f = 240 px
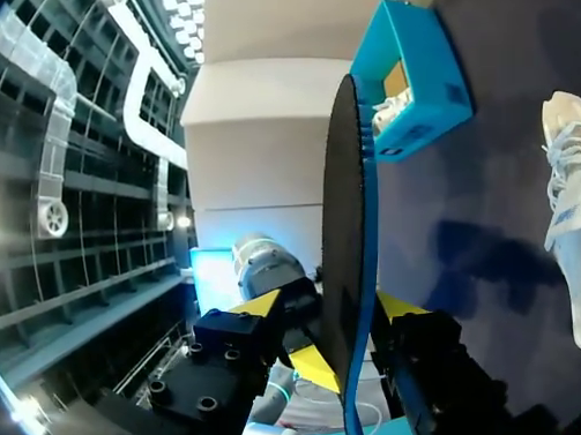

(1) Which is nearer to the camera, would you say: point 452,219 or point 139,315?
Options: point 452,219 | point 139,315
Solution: point 452,219
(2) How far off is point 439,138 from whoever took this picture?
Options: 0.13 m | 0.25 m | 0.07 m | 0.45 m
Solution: 0.45 m
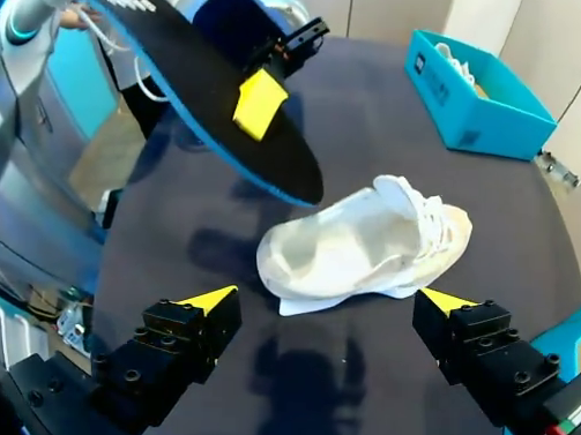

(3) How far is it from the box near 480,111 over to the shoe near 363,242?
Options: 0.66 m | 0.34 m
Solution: 0.34 m
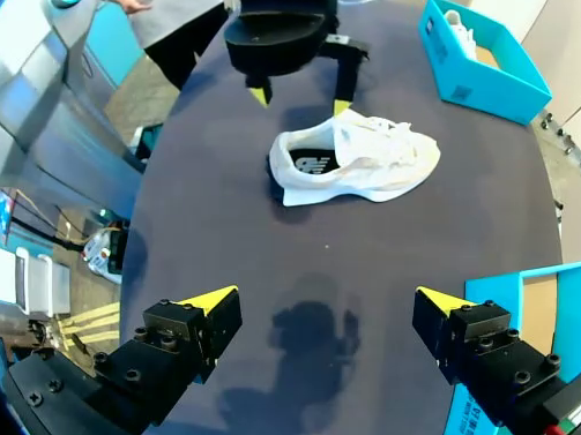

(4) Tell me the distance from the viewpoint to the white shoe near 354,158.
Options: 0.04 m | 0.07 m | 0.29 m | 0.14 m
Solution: 0.29 m
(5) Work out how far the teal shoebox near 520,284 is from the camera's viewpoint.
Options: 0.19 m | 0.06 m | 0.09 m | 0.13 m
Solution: 0.19 m
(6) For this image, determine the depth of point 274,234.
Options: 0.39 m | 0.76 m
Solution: 0.39 m
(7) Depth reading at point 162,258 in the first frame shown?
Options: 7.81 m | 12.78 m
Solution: 7.81 m
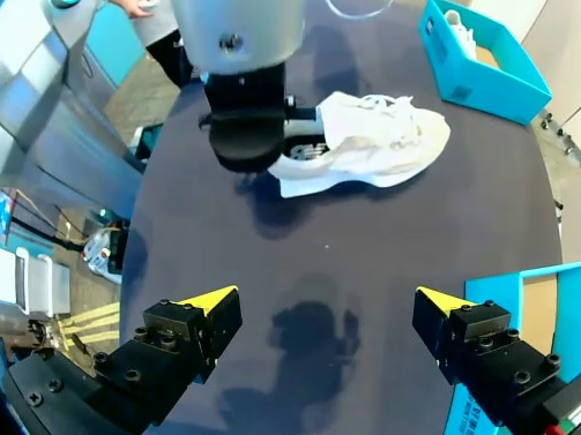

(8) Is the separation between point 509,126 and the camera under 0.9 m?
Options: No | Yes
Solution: Yes
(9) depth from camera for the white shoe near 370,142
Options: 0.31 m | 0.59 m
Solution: 0.31 m
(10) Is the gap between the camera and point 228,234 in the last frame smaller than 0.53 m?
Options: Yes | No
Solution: Yes
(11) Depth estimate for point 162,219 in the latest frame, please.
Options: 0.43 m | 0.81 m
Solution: 0.43 m
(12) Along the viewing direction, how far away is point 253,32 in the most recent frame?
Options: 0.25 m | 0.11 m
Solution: 0.11 m
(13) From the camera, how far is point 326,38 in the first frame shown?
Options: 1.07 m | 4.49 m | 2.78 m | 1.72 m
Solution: 1.72 m
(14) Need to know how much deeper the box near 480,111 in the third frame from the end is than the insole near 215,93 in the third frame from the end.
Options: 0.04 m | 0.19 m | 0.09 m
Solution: 0.19 m
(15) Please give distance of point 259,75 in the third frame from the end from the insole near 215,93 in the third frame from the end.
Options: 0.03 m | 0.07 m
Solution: 0.03 m
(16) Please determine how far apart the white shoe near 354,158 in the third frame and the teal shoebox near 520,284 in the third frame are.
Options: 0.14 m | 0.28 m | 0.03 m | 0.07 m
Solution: 0.28 m
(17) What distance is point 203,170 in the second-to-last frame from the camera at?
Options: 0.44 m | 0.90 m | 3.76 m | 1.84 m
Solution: 0.44 m
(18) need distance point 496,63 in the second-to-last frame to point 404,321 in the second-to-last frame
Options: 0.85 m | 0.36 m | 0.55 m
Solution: 0.85 m
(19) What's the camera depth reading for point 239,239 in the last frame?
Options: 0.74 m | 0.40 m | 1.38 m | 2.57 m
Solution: 0.40 m
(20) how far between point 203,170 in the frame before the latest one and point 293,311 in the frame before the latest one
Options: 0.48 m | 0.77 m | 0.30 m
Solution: 0.30 m
